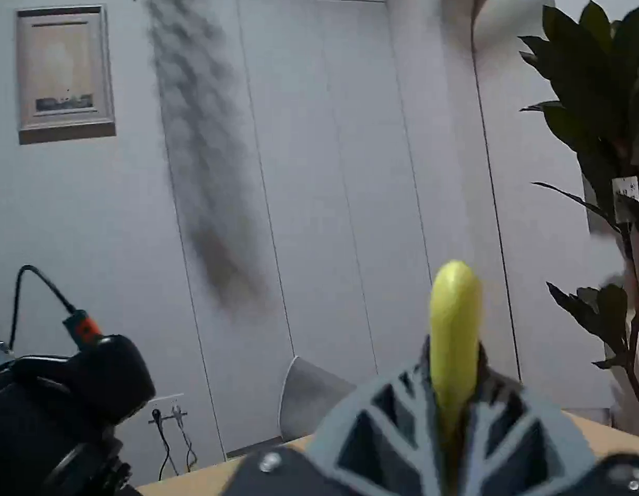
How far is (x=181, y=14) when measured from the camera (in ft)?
7.947

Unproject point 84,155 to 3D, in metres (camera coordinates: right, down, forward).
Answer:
(-1.023, -0.390, 2.321)

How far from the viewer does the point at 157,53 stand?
7.874ft

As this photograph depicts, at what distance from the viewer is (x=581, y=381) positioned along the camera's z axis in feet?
6.378

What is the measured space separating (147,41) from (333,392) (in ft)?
5.952

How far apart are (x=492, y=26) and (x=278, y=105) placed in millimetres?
1097

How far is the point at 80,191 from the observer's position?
2322mm

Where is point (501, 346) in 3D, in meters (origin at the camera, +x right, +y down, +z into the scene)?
(0.882, 0.510, 2.446)

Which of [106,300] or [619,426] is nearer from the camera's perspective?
[619,426]

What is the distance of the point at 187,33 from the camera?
243.1 cm

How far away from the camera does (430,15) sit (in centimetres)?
235.3

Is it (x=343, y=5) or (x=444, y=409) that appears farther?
(x=343, y=5)

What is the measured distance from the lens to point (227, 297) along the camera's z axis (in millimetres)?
2465

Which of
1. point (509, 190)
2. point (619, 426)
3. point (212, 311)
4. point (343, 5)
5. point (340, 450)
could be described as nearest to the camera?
point (340, 450)

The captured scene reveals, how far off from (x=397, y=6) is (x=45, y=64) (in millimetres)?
1714

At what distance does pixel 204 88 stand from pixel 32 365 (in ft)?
7.742

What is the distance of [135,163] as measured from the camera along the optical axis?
7.801ft

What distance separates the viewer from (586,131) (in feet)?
4.139

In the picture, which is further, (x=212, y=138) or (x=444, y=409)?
(x=212, y=138)

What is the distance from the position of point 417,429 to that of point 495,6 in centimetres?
247.8

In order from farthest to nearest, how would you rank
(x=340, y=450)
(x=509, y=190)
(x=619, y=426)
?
1. (x=509, y=190)
2. (x=619, y=426)
3. (x=340, y=450)

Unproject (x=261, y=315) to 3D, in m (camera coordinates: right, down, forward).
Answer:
(-0.282, 0.321, 2.502)

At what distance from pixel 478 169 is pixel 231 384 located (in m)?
1.542
